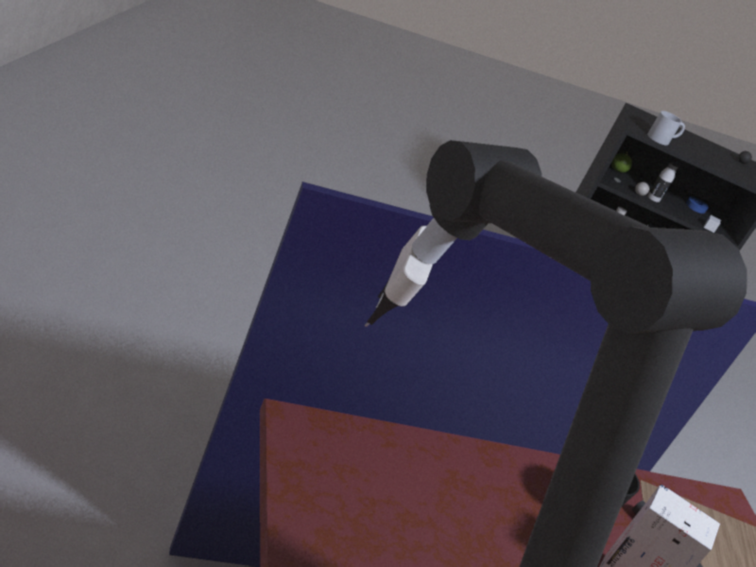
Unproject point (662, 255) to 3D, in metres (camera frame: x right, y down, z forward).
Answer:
(0.267, -0.026, 0.843)

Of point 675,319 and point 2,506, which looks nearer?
point 675,319

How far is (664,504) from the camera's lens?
1.258 metres

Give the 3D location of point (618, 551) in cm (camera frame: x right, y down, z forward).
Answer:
(34.5, 38.4, 128.9)

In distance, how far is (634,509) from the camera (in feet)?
4.826

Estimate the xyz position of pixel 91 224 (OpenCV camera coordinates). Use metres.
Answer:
(-0.880, -0.181, 2.759)

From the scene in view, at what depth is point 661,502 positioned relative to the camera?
125.9 cm

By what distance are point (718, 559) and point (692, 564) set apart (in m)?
0.266

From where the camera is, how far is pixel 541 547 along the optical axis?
100.3 cm

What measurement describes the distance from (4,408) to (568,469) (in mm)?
1543

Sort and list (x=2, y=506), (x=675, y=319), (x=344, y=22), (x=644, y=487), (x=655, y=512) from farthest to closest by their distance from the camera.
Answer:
(x=344, y=22) → (x=2, y=506) → (x=644, y=487) → (x=655, y=512) → (x=675, y=319)

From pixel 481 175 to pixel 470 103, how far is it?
379.8 centimetres

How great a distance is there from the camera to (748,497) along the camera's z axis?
2.847 meters

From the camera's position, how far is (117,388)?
88.74 inches

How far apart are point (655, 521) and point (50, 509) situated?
1276 millimetres

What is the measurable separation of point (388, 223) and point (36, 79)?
2363mm

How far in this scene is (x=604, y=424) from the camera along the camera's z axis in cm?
93.1

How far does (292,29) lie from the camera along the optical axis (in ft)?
15.552

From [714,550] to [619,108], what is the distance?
181.83 inches

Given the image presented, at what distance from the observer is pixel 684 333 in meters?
0.893

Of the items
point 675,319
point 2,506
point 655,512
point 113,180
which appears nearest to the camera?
point 675,319

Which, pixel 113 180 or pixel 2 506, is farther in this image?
pixel 113 180
